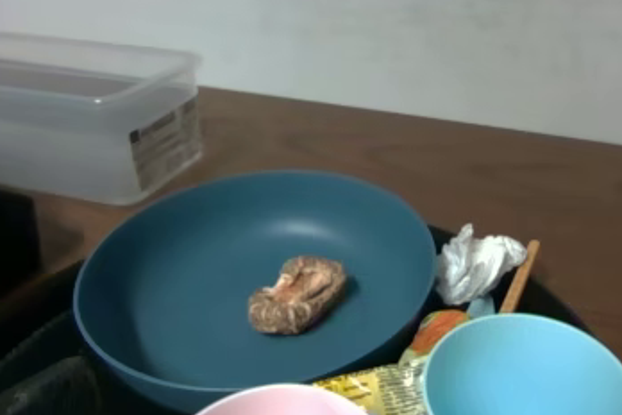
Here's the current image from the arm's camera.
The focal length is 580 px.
**Question:** Starting from the centre of the picture, which direction leads away from the blue plate located at (174,272), right or left?
**Answer:** right

**Question:** Would cropping away the right half of the photo leave the part of the blue plate located at (174,272) in it?
**Answer:** yes

